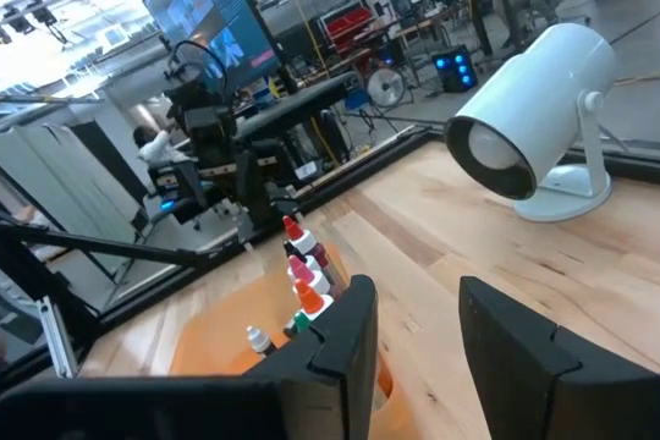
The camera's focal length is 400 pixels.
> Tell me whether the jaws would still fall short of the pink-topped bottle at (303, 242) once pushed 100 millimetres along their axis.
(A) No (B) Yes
B
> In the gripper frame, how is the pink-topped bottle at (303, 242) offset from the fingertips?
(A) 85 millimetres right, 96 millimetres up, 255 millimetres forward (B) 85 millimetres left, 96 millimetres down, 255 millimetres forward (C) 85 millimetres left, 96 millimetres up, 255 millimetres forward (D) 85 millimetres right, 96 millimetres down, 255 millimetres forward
B
